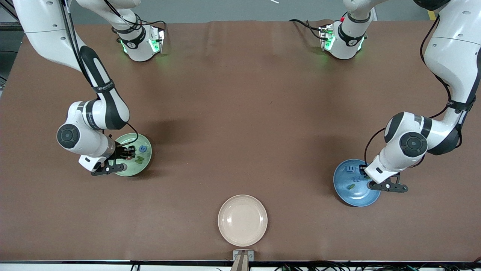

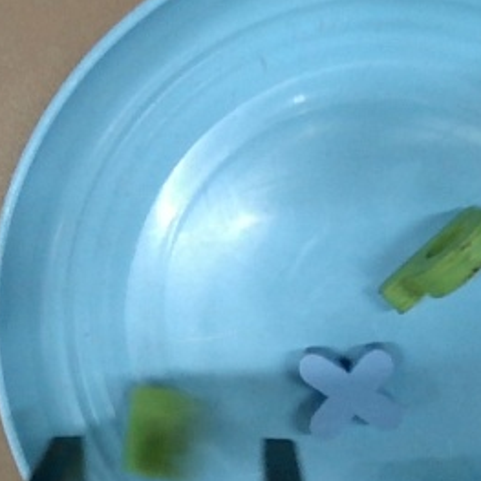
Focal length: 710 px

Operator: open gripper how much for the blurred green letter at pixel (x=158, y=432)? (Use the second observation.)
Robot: 1.9 cm.
